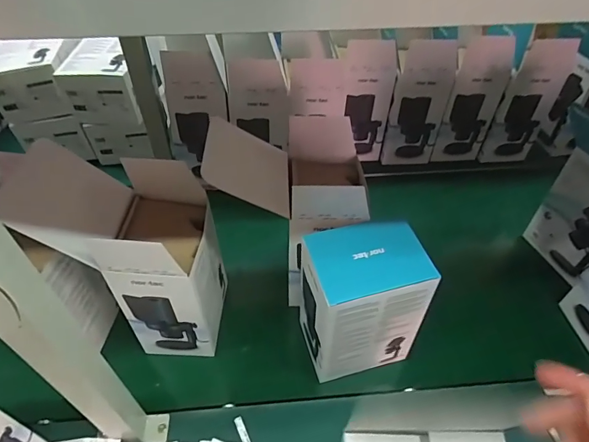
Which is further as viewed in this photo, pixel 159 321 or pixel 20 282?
pixel 159 321

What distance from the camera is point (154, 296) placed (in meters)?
0.554

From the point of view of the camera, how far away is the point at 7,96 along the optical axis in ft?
2.838

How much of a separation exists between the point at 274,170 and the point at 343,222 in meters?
0.136

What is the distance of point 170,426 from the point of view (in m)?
0.607

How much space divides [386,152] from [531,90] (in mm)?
319

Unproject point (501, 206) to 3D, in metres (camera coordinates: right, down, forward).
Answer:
(0.549, -0.039, 1.102)

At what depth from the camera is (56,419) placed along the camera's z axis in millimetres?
641

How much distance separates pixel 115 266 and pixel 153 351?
0.764 ft

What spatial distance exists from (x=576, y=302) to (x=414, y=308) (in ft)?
1.134

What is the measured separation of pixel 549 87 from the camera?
2.803ft

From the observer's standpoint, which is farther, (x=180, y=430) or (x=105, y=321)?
(x=105, y=321)

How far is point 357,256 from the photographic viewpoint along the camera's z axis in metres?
0.536

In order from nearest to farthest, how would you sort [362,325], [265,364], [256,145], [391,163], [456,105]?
[362,325] → [256,145] → [265,364] → [456,105] → [391,163]

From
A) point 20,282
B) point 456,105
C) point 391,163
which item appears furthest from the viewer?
point 391,163

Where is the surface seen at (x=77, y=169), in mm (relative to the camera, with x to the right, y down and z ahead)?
(-291, -68, 556)

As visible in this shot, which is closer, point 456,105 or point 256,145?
point 256,145

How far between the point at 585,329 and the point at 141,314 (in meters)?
0.715

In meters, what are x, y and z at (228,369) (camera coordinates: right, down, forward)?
(-0.129, 0.292, 0.814)

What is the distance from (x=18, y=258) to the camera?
32.6cm

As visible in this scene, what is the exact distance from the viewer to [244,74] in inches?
29.85

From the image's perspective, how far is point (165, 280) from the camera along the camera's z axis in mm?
527

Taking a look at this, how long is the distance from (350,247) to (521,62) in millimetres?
576
